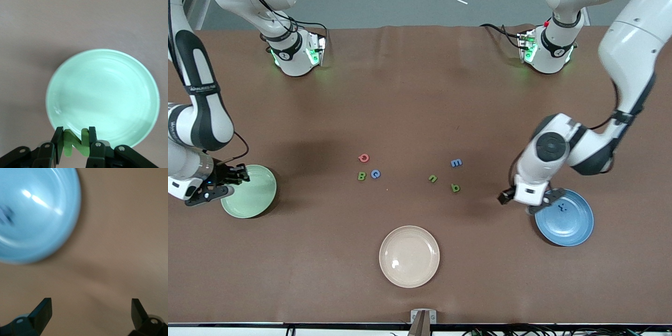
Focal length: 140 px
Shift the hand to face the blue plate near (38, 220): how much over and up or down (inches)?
left by 3.5; up by 4.4
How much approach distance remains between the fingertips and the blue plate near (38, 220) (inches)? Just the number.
2.5
